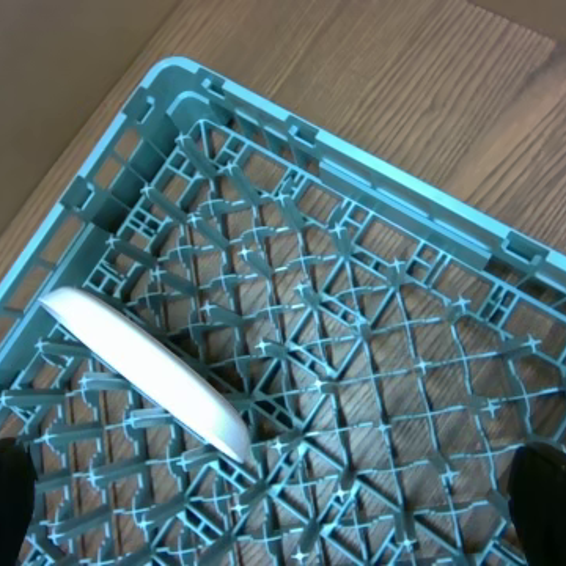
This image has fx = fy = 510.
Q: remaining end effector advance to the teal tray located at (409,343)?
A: roughly 305 mm
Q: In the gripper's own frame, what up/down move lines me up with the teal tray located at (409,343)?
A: 159 mm down
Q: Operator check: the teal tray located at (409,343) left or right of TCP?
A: right
